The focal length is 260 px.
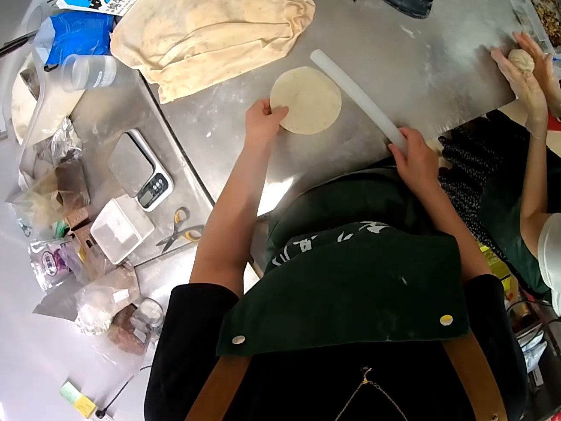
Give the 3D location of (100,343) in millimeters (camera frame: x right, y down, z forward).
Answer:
(-648, 491, 701)

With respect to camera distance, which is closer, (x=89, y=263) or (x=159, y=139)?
(x=159, y=139)

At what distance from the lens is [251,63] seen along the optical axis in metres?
0.469

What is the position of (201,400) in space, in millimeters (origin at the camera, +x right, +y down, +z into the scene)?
(-66, 164, 176)

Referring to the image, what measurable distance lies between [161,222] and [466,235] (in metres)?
0.726

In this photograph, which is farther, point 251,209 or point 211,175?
point 211,175

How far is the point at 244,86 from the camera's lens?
0.498 m

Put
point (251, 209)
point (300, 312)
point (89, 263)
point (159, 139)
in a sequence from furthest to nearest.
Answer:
1. point (89, 263)
2. point (159, 139)
3. point (251, 209)
4. point (300, 312)

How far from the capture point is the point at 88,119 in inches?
24.10

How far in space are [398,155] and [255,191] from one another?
266 mm

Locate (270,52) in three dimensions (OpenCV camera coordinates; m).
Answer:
(-0.017, -0.302, 0.441)

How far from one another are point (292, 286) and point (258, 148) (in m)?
0.250

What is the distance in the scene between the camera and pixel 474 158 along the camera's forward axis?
717 millimetres

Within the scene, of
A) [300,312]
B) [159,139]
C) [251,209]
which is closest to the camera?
[300,312]

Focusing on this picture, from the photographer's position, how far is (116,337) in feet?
2.555

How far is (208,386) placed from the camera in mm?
186

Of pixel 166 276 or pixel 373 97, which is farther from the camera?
pixel 166 276

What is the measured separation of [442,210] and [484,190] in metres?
0.460

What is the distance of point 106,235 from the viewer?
2.392 ft

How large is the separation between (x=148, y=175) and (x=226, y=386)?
0.552 m

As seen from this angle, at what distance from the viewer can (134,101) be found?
55.3 centimetres

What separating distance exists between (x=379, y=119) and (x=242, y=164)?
25.8 cm

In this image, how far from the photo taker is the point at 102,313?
0.736 metres
